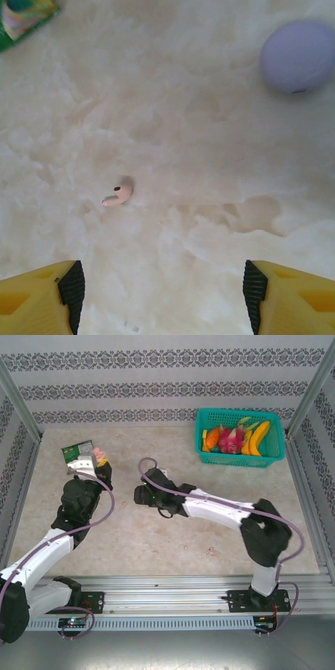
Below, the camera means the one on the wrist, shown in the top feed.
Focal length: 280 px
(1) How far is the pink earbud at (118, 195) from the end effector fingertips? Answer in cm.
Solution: 14
